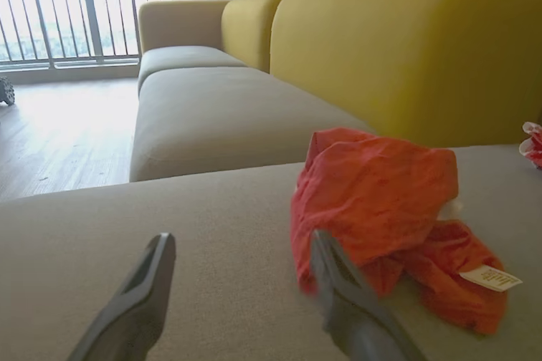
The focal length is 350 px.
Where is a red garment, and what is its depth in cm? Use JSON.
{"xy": [375, 181], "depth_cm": 25.7}
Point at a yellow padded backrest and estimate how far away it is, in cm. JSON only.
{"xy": [423, 45], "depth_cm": 71.0}
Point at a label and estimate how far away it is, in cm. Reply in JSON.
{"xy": [487, 276], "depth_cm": 25.5}
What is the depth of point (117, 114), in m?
2.268
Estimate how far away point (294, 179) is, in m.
0.469
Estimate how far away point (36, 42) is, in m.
3.416
